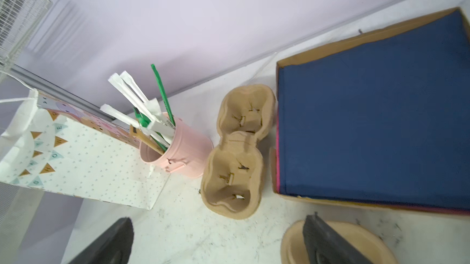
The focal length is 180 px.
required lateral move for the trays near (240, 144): Right.
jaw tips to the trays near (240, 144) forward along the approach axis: 18 cm.
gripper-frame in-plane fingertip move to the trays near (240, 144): 4 cm right and 8 cm down.
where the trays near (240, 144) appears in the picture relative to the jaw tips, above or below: Above.
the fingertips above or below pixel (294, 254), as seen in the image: Above.
